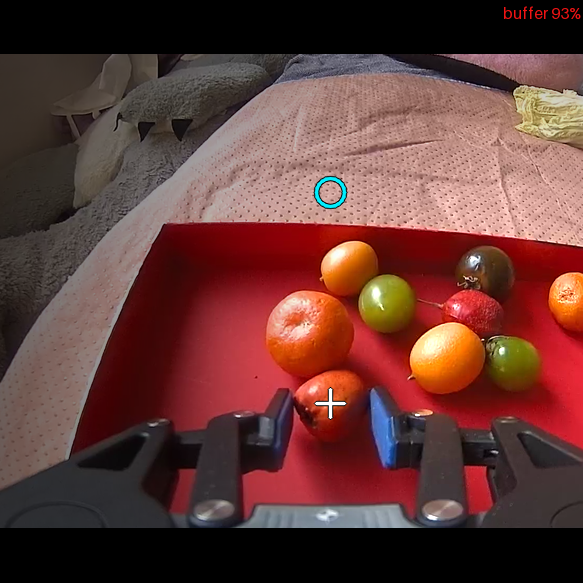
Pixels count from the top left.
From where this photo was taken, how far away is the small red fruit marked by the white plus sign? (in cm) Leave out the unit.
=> 15
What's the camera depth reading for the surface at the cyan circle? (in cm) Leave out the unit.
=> 30
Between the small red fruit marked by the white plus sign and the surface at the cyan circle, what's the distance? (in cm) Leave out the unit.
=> 19
